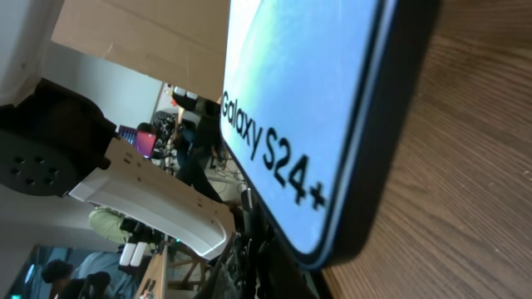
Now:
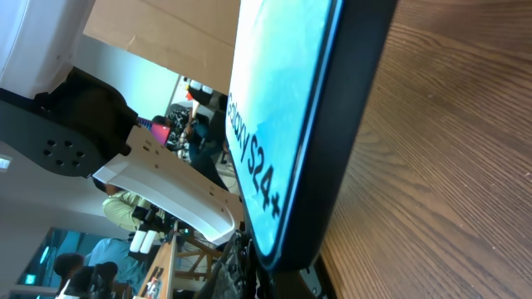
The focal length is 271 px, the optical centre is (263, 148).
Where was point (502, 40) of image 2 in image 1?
[490, 35]
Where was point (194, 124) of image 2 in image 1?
[181, 130]
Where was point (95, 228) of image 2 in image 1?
[82, 242]
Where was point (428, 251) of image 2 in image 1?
[428, 255]
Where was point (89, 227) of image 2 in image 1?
[76, 242]
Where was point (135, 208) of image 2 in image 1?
[124, 219]
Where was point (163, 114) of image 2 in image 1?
[148, 121]
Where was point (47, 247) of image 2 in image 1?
[32, 265]
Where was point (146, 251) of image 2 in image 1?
[137, 263]
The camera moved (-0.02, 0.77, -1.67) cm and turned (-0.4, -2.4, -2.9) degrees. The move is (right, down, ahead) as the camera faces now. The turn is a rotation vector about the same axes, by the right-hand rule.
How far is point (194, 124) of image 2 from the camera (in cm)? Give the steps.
Match in image 1: (181, 130)
Lens distortion: small
Corrected for the turn = (181, 130) rotated by (0.4, 2.4, 2.9) degrees = (194, 125)
Disparity in y = 125 - 124 = 1 px, too small to triangulate
Depth by eye ≈ 280.4 cm
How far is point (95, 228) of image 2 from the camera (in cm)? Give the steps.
Match in image 1: (82, 242)
Lens distortion: small
Corrected for the turn = (82, 242) rotated by (0.4, 2.4, 2.9) degrees = (94, 229)
Disparity in x = 94 - 95 = -1 px, too small to triangulate
Depth by eye ≈ 349.6 cm
